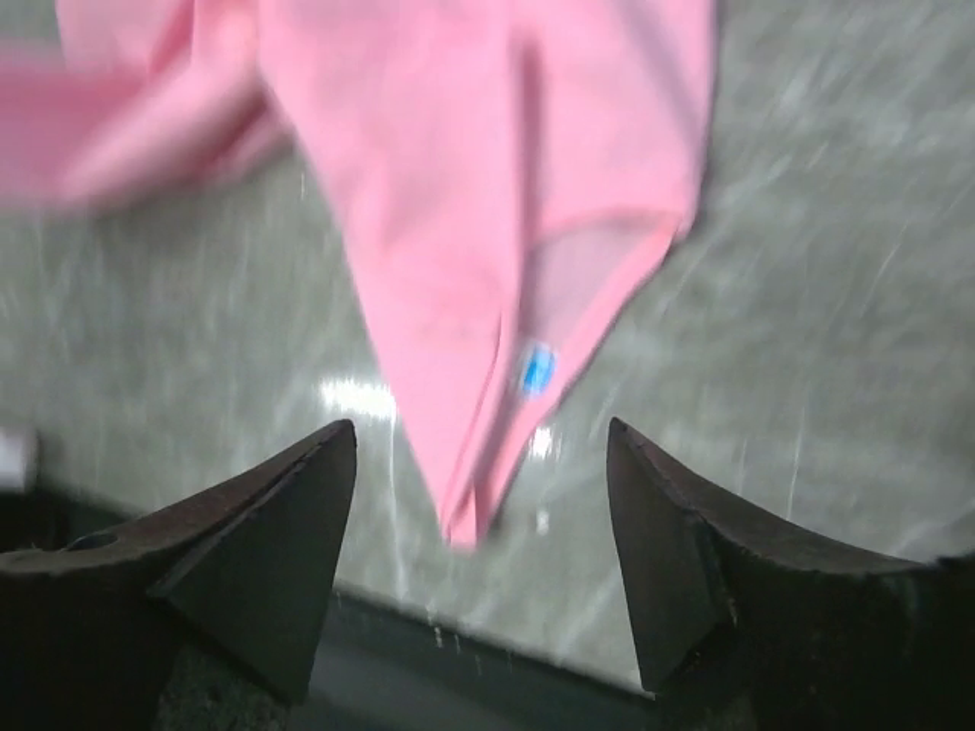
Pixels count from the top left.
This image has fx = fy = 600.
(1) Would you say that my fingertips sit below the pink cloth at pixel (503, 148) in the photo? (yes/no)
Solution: yes
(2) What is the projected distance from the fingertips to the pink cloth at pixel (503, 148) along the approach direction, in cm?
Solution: about 17.4 centimetres
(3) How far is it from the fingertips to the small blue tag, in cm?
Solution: about 15.4 centimetres
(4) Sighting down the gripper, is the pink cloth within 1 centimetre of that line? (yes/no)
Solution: no
